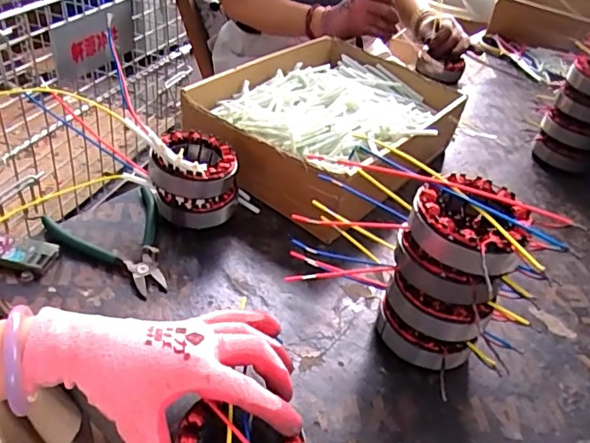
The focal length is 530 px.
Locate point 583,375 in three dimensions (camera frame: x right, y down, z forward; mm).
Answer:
(259, 138, 487)

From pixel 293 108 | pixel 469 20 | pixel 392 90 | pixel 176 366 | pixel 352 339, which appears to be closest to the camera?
pixel 176 366

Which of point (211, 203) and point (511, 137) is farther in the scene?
point (511, 137)

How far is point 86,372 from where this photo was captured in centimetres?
33.4

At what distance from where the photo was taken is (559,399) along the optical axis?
0.462 m

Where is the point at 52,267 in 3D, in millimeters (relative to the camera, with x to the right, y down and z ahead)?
(-228, 43, 491)

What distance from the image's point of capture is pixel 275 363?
380 mm

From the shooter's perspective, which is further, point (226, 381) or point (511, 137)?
point (511, 137)

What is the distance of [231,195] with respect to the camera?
0.552 metres

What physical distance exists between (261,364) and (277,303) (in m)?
0.130

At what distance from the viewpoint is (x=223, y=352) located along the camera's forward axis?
14.33 inches

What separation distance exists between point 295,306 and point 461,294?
16.5 cm

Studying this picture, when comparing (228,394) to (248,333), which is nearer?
(228,394)

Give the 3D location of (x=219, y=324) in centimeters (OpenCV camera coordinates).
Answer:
(-5.5, 7.5, 38.8)

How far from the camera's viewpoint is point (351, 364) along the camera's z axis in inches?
18.08

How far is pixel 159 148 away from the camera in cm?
50.7

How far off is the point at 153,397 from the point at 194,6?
104.7 centimetres

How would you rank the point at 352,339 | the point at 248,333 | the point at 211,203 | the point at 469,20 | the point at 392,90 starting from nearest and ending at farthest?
1. the point at 248,333
2. the point at 352,339
3. the point at 211,203
4. the point at 392,90
5. the point at 469,20

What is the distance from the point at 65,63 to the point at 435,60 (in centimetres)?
73.5

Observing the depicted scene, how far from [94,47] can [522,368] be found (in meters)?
0.995

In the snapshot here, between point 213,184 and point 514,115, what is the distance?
1.952 ft

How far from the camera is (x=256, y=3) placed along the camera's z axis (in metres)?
0.977

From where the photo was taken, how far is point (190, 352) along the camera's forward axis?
35.1 cm
